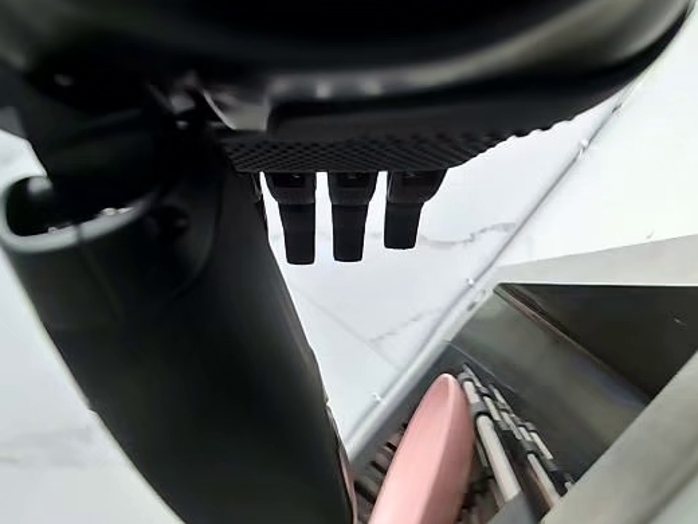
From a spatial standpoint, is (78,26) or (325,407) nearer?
(78,26)

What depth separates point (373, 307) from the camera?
559 mm

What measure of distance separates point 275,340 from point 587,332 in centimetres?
21.0

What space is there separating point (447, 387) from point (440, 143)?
261 millimetres

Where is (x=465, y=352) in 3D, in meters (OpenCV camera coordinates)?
(0.108, 0.085, 0.383)

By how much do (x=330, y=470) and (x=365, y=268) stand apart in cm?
48.1

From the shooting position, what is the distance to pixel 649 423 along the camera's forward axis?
96 millimetres

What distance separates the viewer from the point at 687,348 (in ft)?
0.451

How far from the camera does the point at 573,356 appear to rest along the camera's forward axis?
0.291m

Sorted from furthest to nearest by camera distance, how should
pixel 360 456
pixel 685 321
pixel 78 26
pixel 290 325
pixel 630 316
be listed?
pixel 360 456 > pixel 630 316 > pixel 685 321 > pixel 290 325 > pixel 78 26

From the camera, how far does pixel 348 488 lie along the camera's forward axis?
3.49 inches

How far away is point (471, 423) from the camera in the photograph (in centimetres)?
26.6

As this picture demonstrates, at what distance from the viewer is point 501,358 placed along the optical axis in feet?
1.120

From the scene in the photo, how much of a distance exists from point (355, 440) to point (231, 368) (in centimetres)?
54.6

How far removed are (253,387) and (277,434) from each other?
12mm

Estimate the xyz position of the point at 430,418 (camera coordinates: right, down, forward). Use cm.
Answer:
(6.4, 12.4, 31.8)

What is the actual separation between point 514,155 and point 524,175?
0.029 m

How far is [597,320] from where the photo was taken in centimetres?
19.6

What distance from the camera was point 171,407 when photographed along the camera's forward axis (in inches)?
2.34

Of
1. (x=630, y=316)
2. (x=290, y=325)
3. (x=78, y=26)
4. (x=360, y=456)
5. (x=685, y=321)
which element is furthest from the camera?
(x=360, y=456)

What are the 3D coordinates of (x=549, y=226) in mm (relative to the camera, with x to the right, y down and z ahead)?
(240, -43, 503)

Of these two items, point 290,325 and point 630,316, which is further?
point 630,316

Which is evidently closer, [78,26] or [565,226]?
[78,26]
